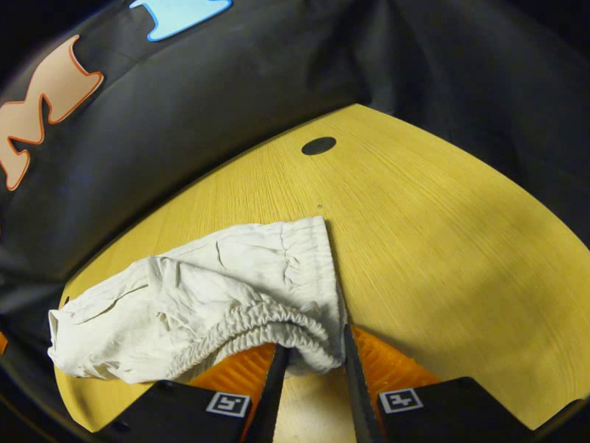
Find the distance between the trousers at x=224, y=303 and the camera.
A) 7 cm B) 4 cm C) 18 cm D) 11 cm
C) 18 cm
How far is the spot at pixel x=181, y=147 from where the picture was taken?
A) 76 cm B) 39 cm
B) 39 cm
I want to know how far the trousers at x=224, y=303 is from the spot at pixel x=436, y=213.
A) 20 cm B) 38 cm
A) 20 cm
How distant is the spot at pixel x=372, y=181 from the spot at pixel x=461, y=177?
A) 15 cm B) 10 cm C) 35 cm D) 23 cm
B) 10 cm
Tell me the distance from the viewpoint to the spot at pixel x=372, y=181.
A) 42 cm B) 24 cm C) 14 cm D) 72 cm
B) 24 cm
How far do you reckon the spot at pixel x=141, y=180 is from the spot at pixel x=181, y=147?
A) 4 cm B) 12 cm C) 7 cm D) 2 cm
B) 12 cm
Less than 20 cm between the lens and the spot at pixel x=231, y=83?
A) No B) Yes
A) No
